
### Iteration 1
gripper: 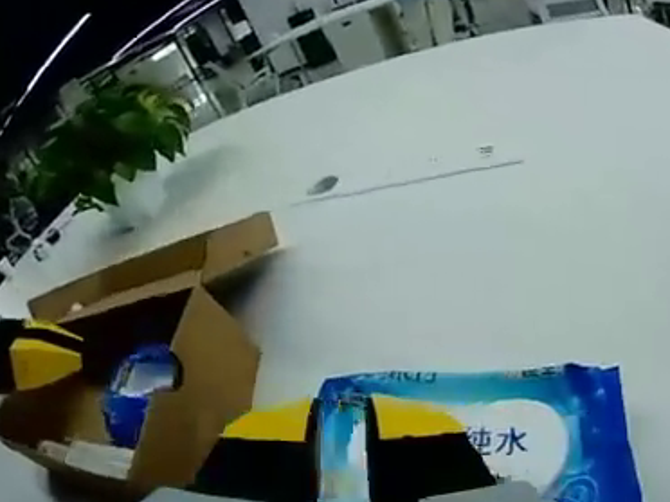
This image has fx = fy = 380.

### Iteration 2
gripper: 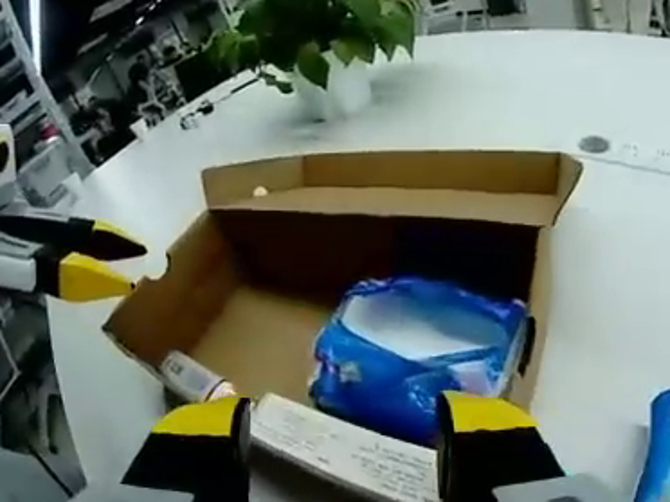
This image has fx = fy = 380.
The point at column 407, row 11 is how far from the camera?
Depth: 56.0 centimeters.
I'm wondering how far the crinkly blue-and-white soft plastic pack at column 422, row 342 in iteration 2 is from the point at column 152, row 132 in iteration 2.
Roughly 152.1 centimeters.
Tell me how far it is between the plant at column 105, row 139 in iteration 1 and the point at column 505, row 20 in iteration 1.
Roughly 276.1 centimeters.
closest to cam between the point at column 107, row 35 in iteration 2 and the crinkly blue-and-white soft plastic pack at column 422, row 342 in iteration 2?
It looks like the crinkly blue-and-white soft plastic pack at column 422, row 342 in iteration 2 is nearer.
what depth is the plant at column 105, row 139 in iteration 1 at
Roughly 57.5 centimeters.
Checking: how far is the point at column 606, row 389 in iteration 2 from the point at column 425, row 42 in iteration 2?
98.0 centimeters
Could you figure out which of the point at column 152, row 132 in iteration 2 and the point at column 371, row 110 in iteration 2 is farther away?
The farther one is the point at column 152, row 132 in iteration 2.
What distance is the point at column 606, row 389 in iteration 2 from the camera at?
It's about 17.8 centimeters away.
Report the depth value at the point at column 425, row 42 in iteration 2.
Looks like 90.2 centimeters.
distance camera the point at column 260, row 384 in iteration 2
Maybe 27.9 centimeters.
